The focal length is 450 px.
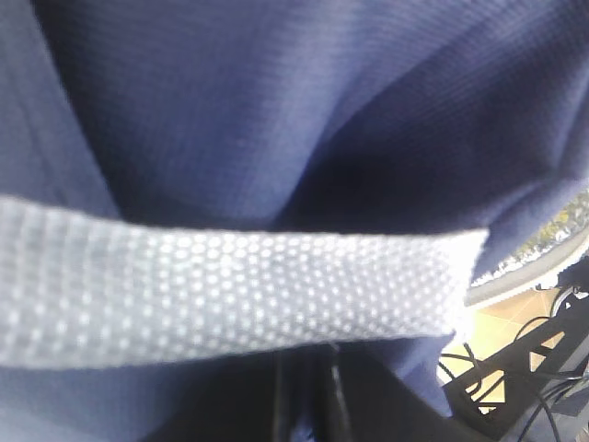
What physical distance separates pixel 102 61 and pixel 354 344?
0.216 feet

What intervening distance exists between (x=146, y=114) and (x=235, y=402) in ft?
0.150

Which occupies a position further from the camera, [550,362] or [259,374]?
[550,362]

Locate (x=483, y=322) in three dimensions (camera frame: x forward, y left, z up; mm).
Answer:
(1700, -704, -435)

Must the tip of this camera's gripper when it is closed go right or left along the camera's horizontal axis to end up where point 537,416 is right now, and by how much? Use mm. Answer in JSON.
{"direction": "right", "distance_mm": 297}

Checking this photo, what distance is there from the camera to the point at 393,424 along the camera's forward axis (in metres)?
0.064

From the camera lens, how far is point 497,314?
173.7 centimetres

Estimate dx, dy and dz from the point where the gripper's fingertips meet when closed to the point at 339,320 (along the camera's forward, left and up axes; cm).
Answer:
(-3.5, -0.6, 1.0)

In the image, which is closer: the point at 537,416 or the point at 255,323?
the point at 255,323

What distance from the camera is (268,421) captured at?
6.4 centimetres

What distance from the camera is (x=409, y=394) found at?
73 mm

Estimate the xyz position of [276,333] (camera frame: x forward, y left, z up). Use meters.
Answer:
(0.081, 0.003, -0.023)

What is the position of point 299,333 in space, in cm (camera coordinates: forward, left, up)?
(8.3, -0.1, -2.3)

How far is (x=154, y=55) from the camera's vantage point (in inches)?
2.57

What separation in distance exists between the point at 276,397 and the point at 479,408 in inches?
26.38

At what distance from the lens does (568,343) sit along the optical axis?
0.546 meters

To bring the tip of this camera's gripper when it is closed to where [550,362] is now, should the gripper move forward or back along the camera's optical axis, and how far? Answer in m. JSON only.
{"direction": "forward", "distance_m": 0.435}

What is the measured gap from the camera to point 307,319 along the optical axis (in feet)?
0.272

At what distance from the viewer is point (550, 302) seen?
1.898 metres

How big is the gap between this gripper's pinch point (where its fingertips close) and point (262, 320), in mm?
43

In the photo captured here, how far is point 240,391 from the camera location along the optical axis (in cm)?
7.3

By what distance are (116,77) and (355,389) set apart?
6.1 centimetres

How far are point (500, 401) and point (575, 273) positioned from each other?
151.9 cm

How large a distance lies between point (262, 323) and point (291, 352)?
0.011 m
